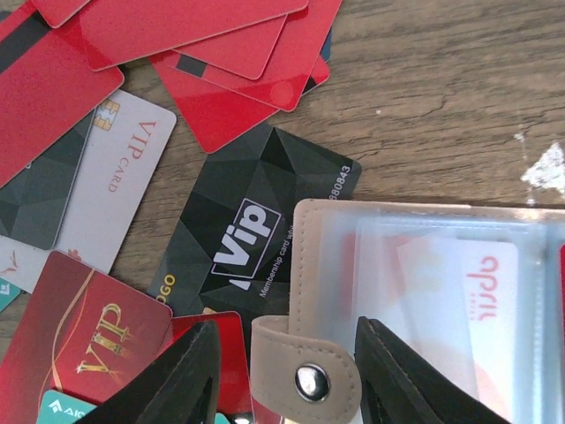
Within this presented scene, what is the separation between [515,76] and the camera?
117 millimetres

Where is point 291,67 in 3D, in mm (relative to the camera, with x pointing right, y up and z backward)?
(2, 53, -124)

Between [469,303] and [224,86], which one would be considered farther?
[224,86]

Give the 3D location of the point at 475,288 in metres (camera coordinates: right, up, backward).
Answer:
(0.058, -0.023, -0.105)

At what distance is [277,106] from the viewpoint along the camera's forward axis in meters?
0.124

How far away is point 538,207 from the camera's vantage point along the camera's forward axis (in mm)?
115

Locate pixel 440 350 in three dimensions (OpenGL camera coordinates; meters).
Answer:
(0.048, -0.042, -0.105)

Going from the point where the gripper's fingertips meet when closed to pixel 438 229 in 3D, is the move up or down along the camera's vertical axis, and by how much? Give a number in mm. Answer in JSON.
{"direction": "up", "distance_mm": 30}

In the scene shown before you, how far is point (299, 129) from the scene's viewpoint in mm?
125

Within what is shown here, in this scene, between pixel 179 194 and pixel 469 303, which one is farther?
pixel 179 194

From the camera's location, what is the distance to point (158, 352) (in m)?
0.126

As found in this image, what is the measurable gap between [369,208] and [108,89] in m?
0.107

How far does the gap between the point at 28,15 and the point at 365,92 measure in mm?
136

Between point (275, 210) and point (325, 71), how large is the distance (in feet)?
0.173

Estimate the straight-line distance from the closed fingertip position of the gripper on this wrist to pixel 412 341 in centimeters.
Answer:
4.0

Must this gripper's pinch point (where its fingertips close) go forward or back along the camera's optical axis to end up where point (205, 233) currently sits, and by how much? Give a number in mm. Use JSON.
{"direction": "forward", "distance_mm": 31}

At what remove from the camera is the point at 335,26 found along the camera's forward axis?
0.410 ft

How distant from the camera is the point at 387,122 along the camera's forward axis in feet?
0.399

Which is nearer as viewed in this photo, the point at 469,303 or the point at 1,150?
the point at 469,303

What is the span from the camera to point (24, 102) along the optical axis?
0.135 metres

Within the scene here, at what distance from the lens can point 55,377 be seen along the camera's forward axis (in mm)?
130

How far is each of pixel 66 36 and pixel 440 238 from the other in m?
0.157

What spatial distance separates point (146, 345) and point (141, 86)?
0.098 m

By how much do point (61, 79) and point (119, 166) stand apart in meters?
0.043

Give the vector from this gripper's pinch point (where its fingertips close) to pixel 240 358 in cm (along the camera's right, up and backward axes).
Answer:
(-1.7, -1.6, -2.8)
